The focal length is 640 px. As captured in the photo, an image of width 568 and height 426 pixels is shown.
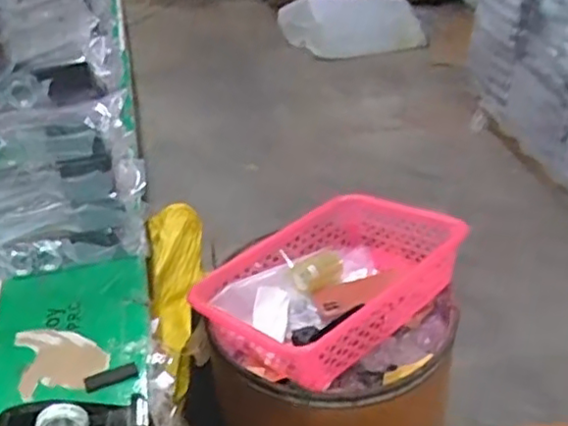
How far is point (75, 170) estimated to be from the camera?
2.112ft

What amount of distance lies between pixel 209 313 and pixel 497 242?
1020 mm

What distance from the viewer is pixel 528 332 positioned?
55.26 inches

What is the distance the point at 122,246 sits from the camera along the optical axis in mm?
710

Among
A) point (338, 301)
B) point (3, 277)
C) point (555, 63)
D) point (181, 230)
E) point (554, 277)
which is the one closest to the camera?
point (3, 277)

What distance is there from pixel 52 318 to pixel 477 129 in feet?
5.264

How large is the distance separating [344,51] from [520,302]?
1267mm

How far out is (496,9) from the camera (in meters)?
1.808

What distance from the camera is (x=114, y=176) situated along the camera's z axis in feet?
2.192

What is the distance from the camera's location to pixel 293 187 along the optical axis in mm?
1761

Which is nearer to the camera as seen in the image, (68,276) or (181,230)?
(68,276)

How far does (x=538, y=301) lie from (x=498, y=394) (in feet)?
1.026

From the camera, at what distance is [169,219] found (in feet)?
3.901

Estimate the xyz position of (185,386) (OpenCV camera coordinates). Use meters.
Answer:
(-0.157, 0.278, 1.036)

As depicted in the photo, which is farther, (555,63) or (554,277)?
(555,63)

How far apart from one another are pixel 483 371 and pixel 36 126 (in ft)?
3.331

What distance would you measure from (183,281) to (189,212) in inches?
5.01

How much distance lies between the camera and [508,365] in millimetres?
1315

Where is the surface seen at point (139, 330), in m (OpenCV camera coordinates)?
(-0.142, 0.116, 0.638)

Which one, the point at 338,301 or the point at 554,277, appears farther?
the point at 554,277

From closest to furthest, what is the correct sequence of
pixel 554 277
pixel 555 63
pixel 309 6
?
pixel 554 277, pixel 555 63, pixel 309 6

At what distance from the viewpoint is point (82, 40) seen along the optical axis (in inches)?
25.76

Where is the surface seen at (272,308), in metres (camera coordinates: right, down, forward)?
(-0.017, 0.139, 0.935)
